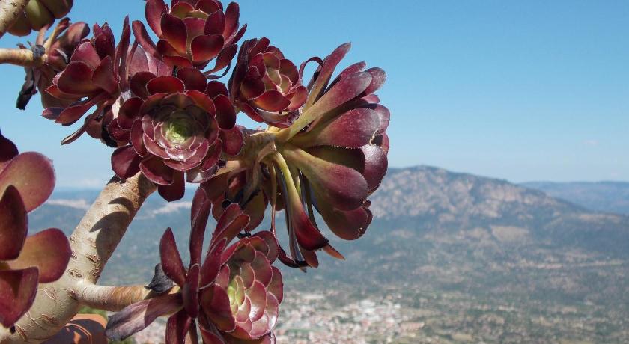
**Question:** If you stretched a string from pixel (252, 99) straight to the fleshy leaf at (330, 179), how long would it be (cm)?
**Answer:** 9.4 centimetres.

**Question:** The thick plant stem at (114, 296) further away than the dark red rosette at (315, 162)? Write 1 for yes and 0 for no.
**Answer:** 0

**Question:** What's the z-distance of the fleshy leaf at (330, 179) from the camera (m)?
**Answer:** 0.718 metres.

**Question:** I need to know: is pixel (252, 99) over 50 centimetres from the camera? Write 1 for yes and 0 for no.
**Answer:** 1

